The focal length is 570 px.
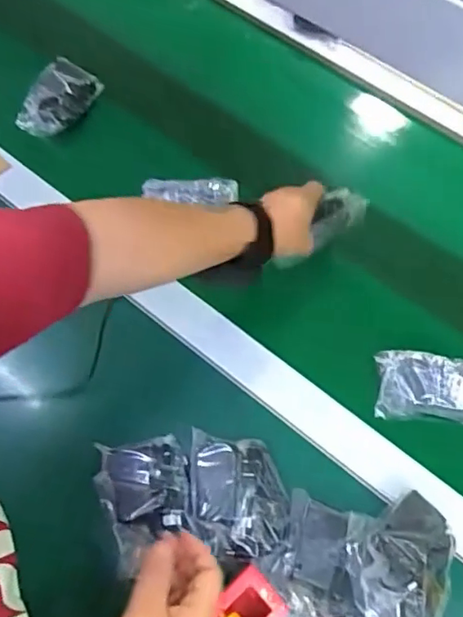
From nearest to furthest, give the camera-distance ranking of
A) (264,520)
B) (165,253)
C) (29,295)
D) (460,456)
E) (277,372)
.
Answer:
1. (29,295)
2. (165,253)
3. (264,520)
4. (277,372)
5. (460,456)

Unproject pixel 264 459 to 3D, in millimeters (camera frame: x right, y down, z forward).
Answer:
(33, 151, 562)

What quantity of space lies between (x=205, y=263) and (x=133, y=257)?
0.071 m

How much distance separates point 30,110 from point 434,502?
2.233ft

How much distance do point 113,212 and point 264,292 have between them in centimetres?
28.6

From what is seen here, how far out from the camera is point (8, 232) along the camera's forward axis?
0.362m

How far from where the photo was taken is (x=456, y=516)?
0.545 metres

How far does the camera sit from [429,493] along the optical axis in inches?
21.74

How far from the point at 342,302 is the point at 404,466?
8.38 inches

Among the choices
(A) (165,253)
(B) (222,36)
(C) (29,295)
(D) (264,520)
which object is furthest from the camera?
(B) (222,36)

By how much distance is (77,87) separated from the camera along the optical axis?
0.771 m

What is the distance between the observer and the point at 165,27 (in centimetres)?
102.6

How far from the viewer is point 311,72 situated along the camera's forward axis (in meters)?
0.879

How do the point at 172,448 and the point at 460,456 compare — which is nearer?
the point at 172,448

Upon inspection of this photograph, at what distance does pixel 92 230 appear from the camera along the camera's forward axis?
442mm

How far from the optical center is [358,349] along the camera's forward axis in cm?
69.9

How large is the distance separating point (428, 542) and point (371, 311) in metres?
0.278

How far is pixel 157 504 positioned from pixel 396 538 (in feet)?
0.727

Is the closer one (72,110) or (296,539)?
(296,539)

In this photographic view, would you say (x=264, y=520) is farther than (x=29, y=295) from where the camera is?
Yes

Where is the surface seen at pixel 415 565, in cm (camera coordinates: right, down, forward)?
(15.9, 22.3, 48.3)

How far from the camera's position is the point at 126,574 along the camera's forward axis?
1.677ft

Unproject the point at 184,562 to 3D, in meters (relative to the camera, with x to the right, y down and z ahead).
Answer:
(-0.035, 0.187, 0.414)
